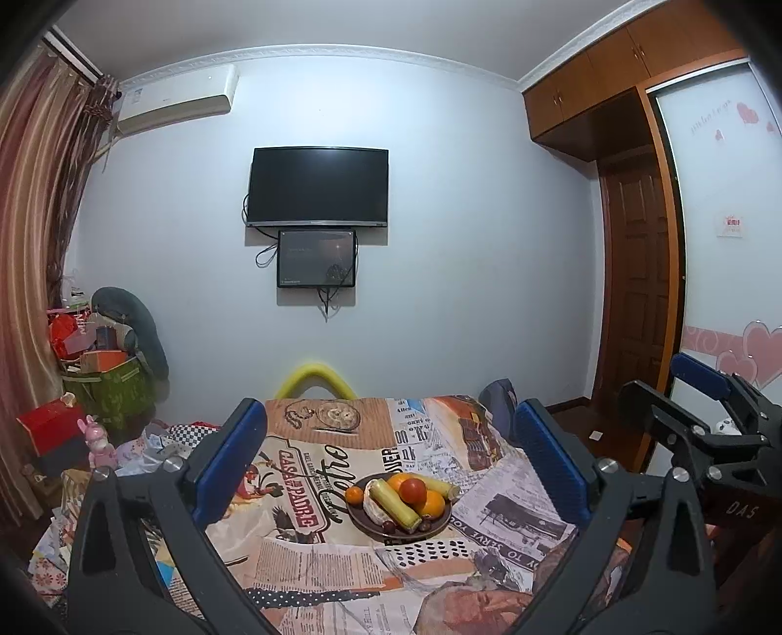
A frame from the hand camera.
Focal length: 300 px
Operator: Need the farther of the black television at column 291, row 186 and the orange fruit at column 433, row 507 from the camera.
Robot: Between the black television at column 291, row 186 and the orange fruit at column 433, row 507, the greater distance from the camera belongs to the black television.
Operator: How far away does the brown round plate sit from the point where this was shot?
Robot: The camera sees the brown round plate at a depth of 0.428 m.
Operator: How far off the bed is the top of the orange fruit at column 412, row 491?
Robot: Measured up from the bed, the highest point of the orange fruit at column 412, row 491 is at 0.085 m.
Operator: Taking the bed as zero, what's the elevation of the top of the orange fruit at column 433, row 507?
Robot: The top of the orange fruit at column 433, row 507 is 0.046 m above the bed.
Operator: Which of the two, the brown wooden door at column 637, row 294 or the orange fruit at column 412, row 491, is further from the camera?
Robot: Checking the brown wooden door at column 637, row 294 against the orange fruit at column 412, row 491, the farther from the camera turns out to be the brown wooden door.
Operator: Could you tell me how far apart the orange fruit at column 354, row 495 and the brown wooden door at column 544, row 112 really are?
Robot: The distance separating the orange fruit at column 354, row 495 and the brown wooden door at column 544, row 112 is roughly 2.248 m.
